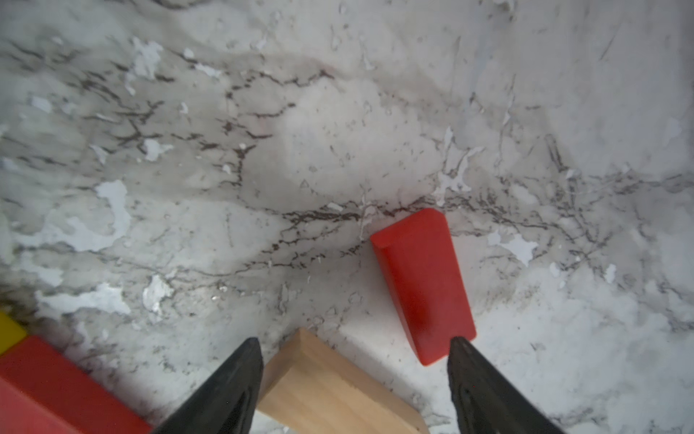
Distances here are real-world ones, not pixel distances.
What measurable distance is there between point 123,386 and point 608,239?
249mm

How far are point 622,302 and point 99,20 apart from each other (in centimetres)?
28.5

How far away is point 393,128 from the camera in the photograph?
98 mm

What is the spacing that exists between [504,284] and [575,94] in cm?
9.2

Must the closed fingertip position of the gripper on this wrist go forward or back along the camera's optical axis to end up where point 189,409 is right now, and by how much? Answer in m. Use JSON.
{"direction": "back", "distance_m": 0.032}

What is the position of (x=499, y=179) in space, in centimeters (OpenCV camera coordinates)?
(7.1, -1.6, 11.5)

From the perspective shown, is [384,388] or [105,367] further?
[384,388]

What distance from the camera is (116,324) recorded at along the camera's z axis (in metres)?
0.090

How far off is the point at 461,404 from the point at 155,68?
15.0 centimetres

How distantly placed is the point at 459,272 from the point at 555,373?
124 millimetres

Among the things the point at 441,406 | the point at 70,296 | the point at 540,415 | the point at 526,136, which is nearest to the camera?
the point at 540,415

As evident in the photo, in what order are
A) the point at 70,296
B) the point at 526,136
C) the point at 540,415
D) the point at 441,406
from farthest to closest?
the point at 441,406
the point at 526,136
the point at 70,296
the point at 540,415

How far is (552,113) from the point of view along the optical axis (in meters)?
0.114

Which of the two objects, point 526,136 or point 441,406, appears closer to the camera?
point 526,136

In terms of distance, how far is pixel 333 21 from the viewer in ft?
0.279

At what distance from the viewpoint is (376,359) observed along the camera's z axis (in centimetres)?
12.1

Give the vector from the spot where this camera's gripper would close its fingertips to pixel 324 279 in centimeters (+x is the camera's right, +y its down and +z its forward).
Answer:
(-1.1, -2.5, 1.0)

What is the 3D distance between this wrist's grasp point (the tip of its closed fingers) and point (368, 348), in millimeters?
27

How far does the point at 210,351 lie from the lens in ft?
0.328

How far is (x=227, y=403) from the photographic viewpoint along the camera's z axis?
0.249ft

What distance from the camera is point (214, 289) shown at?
95 mm

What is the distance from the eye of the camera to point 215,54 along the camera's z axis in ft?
0.259

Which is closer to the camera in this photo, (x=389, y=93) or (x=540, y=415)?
(x=540, y=415)

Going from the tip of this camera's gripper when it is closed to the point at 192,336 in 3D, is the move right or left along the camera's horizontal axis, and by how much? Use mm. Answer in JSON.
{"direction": "left", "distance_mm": 63}

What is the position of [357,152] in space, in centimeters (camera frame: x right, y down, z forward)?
(0.4, -2.3, 9.7)

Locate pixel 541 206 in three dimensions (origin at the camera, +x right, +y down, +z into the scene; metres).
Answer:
(0.099, -0.004, 0.124)

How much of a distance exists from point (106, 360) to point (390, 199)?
124 mm
